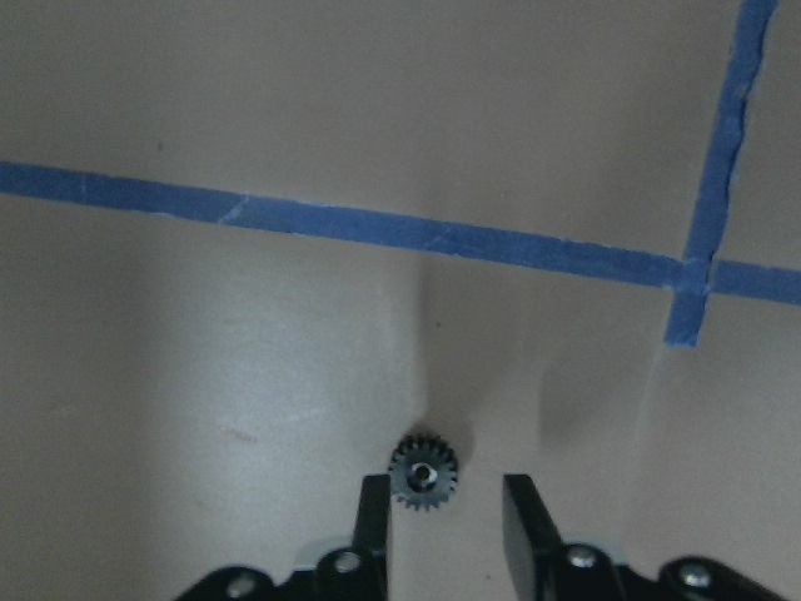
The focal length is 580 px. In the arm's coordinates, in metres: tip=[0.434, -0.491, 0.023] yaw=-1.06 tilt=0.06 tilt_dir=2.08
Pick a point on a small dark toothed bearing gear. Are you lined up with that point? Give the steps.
Small dark toothed bearing gear: at (423, 466)
Going straight down, the gripper lands at: (445, 473)
Error right in the image ≈ -0.007 m
Error up in the image ≈ 0.003 m
Image right, in the arm's axes = (cos(yaw), sin(yaw)) = (cos(-1.06), sin(-1.06)) = (0.489, -0.872)
Image up, in the arm's axes = (-sin(yaw), cos(yaw)) = (0.872, 0.489)
Move = error right × image right + error up × image up = -0.007 × (0.489, -0.872) + 0.003 × (0.872, 0.489) = (-0.001, 0.008) m
New position = tip + move = (0.434, -0.491) + (-0.001, 0.008) = (0.433, -0.483) m
Length of the move = √((-0.001)² + 0.008²) = 0.008 m
Lined up (within 0.02 m)? 0.008 < 0.02, so yes
